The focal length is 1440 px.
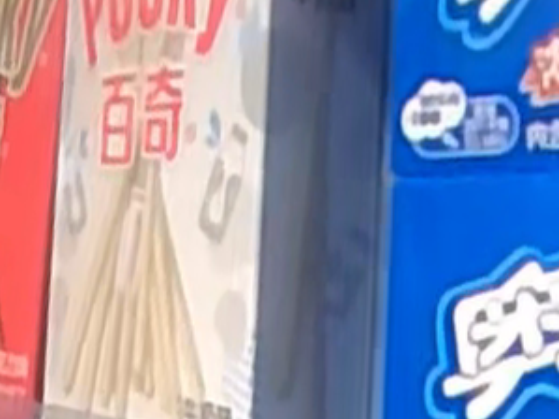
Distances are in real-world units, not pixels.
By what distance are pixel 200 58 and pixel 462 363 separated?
0.083 m

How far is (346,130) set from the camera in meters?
0.244

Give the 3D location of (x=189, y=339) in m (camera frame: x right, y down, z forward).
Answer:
(-0.016, 0.023, 0.252)

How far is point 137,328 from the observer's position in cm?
26.6

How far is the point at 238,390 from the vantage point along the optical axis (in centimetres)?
23.2

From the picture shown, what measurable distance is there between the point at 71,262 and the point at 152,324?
42mm

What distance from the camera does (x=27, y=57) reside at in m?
0.331

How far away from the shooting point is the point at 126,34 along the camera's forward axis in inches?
10.84

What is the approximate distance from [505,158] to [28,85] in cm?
16.5

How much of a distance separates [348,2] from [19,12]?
0.120 m

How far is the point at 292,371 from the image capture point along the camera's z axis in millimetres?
239

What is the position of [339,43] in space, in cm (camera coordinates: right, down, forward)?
(1.0, -2.8, 24.3)

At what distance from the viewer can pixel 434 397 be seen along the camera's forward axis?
0.200 m

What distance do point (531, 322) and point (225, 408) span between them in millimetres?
68

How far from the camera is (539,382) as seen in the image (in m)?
0.184

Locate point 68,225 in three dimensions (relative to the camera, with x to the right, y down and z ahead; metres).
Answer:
(-0.044, 0.003, 0.297)

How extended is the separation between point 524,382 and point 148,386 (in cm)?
9.8

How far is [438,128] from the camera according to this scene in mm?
208
